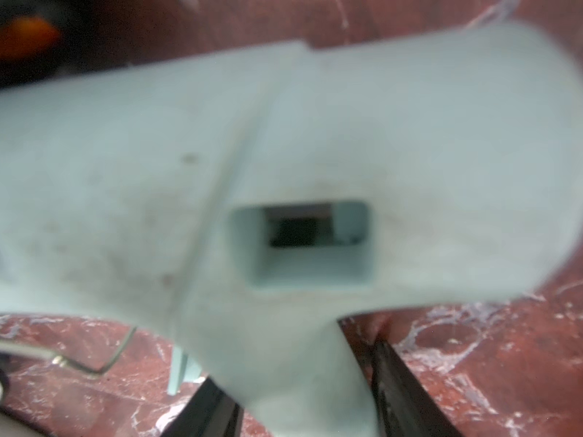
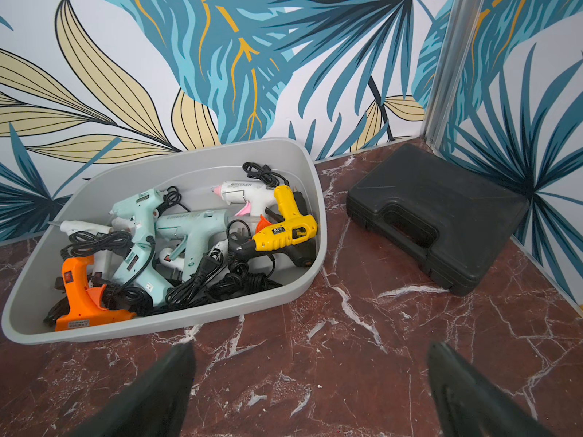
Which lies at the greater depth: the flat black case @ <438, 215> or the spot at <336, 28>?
spot at <336, 28>
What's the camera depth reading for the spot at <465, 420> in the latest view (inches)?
3.0
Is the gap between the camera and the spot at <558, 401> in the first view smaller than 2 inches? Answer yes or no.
No.
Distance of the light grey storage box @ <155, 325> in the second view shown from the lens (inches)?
12.7
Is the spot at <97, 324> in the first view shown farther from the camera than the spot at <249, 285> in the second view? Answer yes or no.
No.
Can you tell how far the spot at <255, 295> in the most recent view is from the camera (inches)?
12.4
